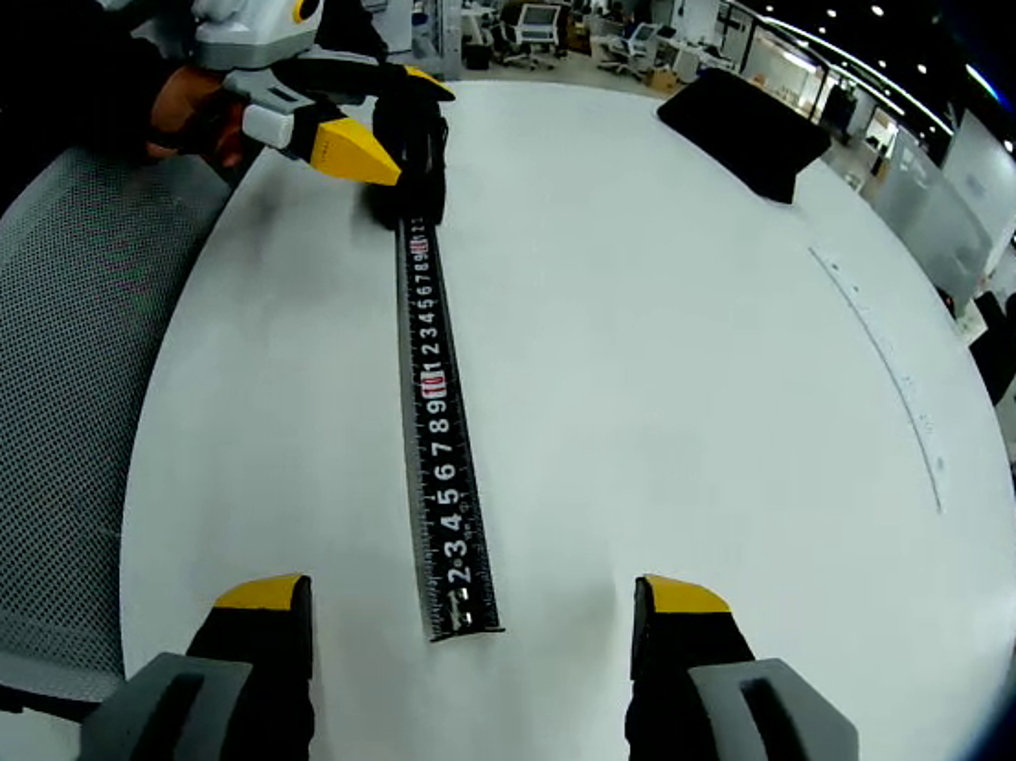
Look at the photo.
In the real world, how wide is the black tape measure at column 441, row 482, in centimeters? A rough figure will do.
3 cm
